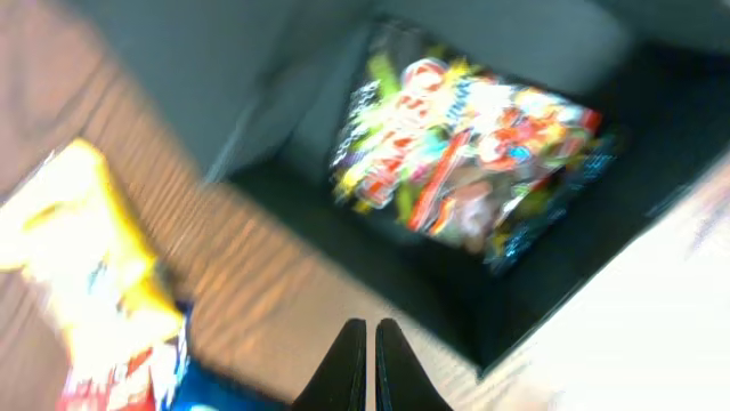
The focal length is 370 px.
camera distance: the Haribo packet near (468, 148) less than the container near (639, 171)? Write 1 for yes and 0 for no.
0
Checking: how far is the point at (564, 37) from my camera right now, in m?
Approximately 0.216 metres.
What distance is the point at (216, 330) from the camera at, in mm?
Approximately 323 millimetres.
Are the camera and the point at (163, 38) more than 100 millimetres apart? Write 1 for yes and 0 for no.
1
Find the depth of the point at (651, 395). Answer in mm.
Approximately 275 millimetres.
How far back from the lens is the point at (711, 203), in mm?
Approximately 230 millimetres.
